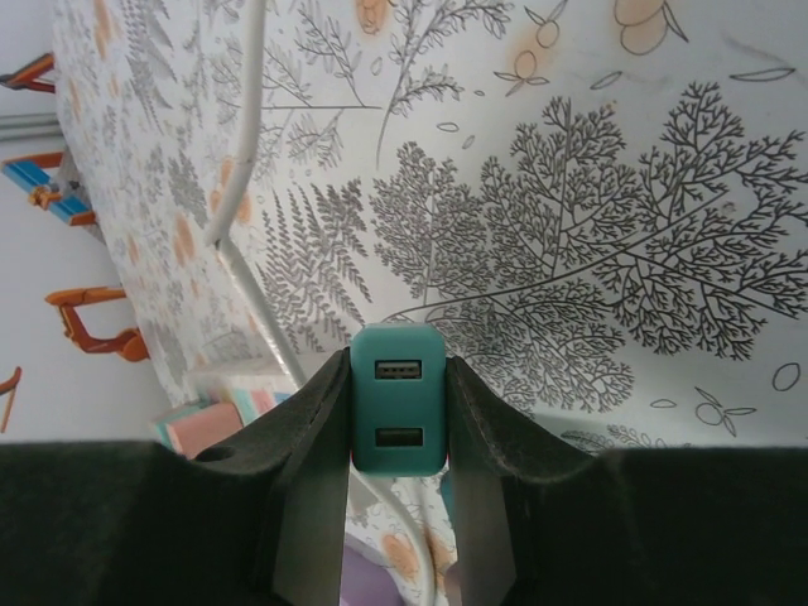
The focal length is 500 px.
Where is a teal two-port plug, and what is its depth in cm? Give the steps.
Position in the image: (397, 359)
Opposite edges: (397, 323), (399, 475)
Apparent size = √((399 - 397)² + (475 - 323)²) = 152 px
Actual size ≈ 4.0 cm
Depth = focal length · actual size / apparent size = 500 · 4.0 / 152 = 13.2 cm
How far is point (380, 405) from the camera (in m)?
0.128
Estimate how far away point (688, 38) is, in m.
0.097
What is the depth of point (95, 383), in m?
0.845
